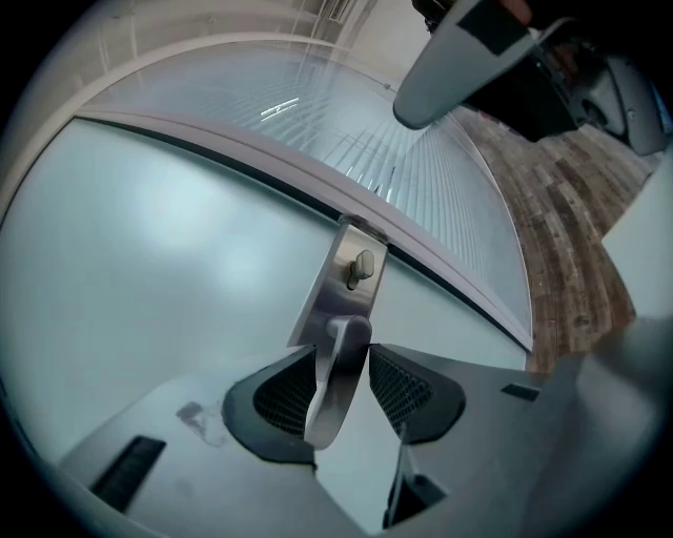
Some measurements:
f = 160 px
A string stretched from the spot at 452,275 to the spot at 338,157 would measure 29 cm.
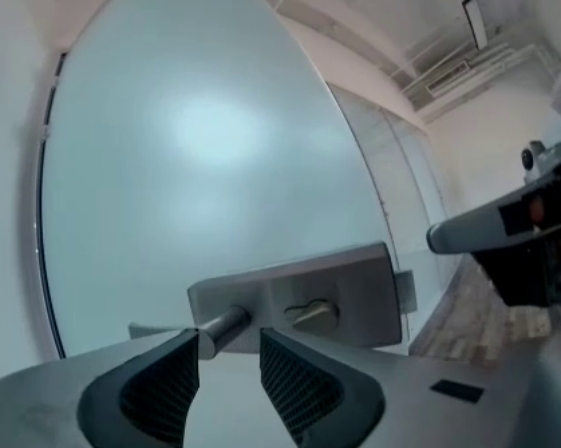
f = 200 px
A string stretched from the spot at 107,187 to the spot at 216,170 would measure 49 cm.
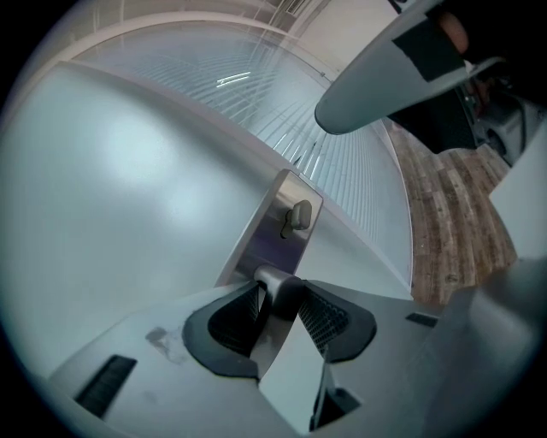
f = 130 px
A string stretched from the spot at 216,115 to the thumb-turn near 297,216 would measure 22 cm.
